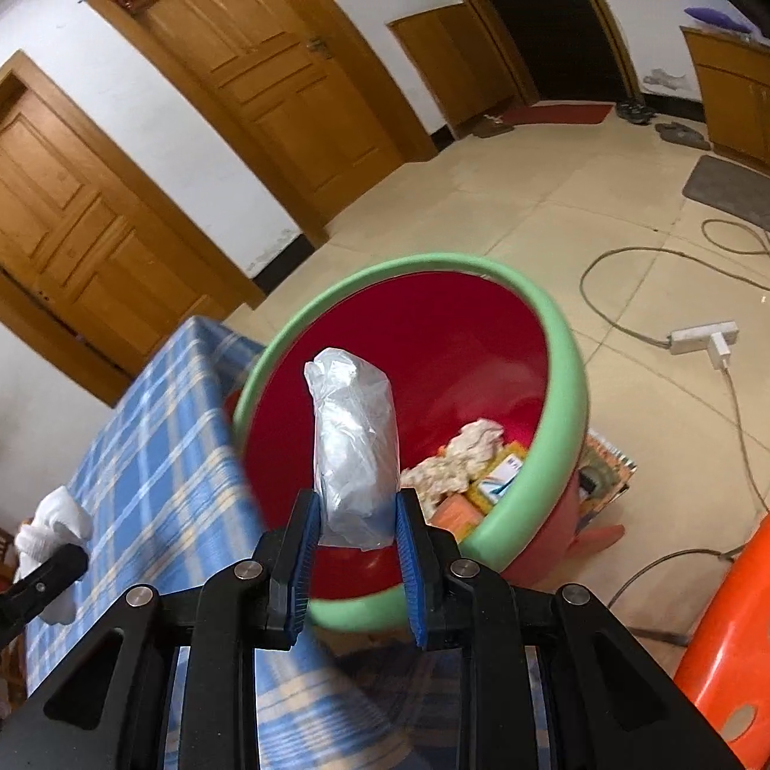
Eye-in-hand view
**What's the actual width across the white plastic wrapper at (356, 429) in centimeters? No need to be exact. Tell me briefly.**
Approximately 3 cm.

